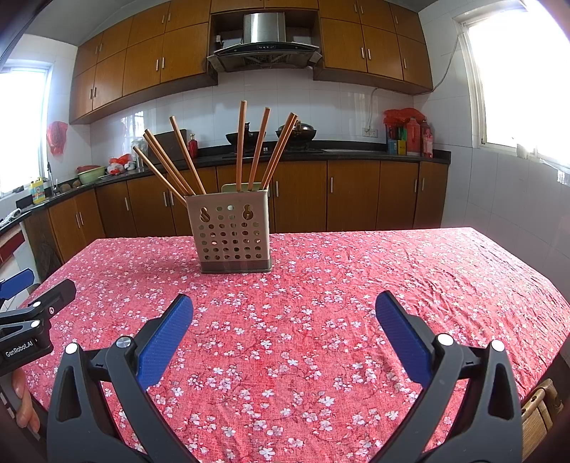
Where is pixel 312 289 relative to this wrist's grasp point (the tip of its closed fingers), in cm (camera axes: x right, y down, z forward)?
(4.1, 5.1, 19.2)

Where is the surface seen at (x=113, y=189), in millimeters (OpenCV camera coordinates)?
(-1342, -330, 1326)

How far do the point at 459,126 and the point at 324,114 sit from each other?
124.0cm

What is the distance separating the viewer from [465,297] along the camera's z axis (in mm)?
254

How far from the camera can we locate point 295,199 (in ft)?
4.905

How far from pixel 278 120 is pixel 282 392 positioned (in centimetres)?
198.0

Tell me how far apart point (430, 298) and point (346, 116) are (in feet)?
6.457

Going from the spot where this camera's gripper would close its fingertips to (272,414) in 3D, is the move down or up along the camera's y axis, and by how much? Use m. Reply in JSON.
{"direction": "down", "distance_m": 0.125}

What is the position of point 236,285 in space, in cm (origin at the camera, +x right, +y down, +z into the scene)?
(-7.5, 8.5, 33.2)

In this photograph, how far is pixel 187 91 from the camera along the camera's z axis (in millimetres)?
1600

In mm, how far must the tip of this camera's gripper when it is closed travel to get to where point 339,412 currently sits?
135

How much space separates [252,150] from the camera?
1.548 meters

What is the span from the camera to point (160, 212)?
1.432 meters

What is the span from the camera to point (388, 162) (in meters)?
1.440

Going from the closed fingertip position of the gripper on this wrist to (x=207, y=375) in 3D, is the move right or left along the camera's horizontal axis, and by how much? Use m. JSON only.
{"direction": "left", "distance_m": 0.080}

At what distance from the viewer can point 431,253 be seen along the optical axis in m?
0.403

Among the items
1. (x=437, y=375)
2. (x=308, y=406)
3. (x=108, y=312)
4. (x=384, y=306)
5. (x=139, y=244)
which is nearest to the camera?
(x=437, y=375)

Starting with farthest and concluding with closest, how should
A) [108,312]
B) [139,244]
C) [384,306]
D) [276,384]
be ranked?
[139,244]
[108,312]
[276,384]
[384,306]

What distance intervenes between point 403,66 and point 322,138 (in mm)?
1079

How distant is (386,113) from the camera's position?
1759 mm

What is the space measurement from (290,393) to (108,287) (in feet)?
1.183

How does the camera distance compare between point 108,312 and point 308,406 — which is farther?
point 108,312

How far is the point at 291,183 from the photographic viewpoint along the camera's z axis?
4.767 feet

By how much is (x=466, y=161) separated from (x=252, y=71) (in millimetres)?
1997

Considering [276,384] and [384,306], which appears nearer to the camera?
[384,306]

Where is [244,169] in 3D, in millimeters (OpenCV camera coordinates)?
(-261, -409, 1391)

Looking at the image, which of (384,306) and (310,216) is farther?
(310,216)
